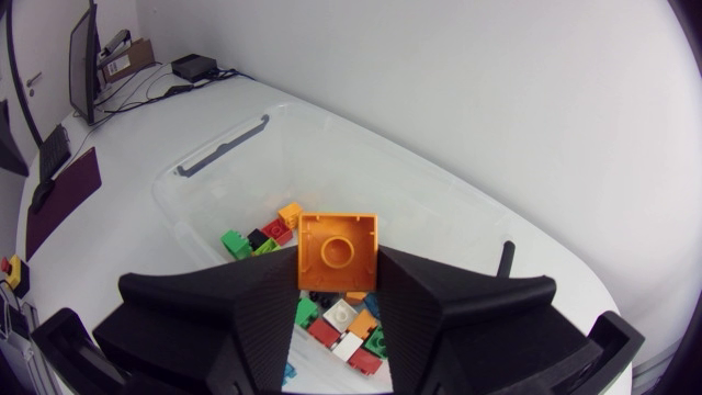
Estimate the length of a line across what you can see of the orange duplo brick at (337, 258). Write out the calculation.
Actual span ≈ 3.1 cm
Edge pixels: (337, 213), (337, 291)
Span in pixels = 291 - 213 = 78 px
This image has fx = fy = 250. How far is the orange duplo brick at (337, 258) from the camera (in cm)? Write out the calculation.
Distance = focal length × actual span / span in pixels = 250 × 3.1 / 78 = 9.9 cm
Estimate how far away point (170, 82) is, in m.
0.752
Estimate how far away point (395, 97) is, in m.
0.495
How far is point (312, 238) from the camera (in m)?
0.095
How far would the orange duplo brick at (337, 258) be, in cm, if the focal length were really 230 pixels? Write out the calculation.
Distance = focal length × actual span / span in pixels = 230 × 3.1 / 78 = 9.1 cm
